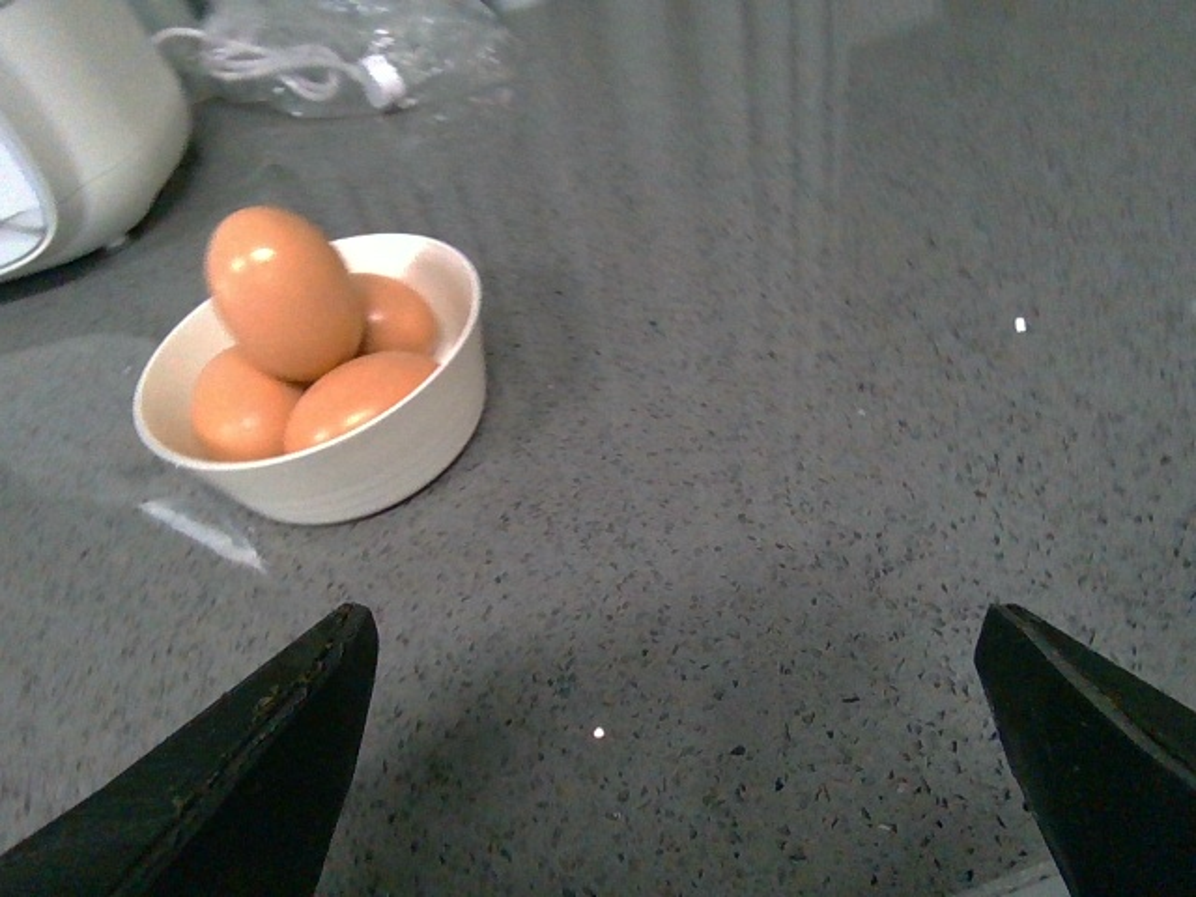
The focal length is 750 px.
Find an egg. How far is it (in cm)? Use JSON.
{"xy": [284, 294], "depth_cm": 22.4}
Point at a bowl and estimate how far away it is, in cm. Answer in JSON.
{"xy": [363, 471], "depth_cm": 22.7}
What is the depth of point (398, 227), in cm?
38.9
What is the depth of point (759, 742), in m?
0.177
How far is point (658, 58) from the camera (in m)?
0.472
